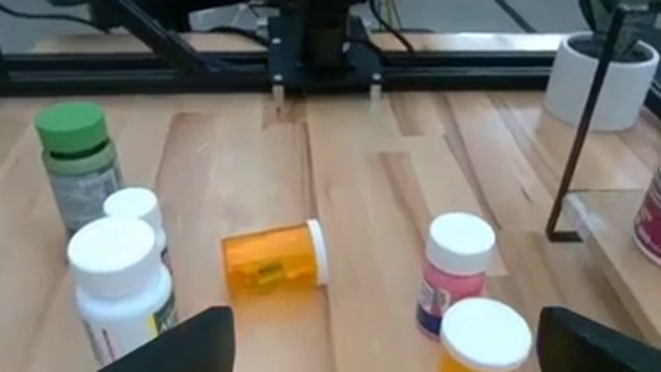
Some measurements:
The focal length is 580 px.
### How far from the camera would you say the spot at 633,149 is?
From where the picture was taken, the spot at 633,149 is about 57.9 centimeters away.

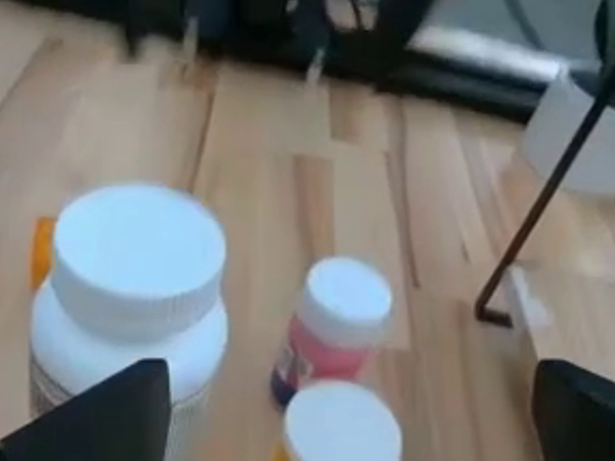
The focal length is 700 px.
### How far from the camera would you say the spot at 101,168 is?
From where the picture was taken, the spot at 101,168 is about 44.0 centimeters away.

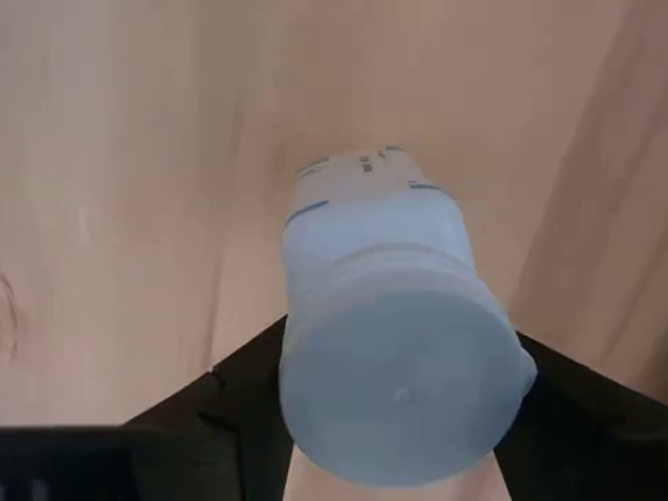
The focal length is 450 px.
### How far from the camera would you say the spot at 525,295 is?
From where the picture was taken, the spot at 525,295 is about 17.2 centimeters away.

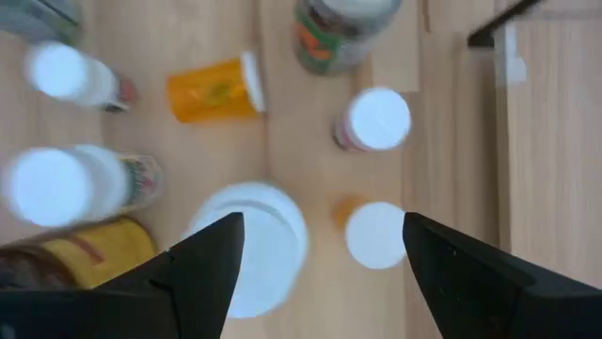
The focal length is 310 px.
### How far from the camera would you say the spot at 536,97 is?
From where the picture was taken, the spot at 536,97 is about 22.6 centimeters away.

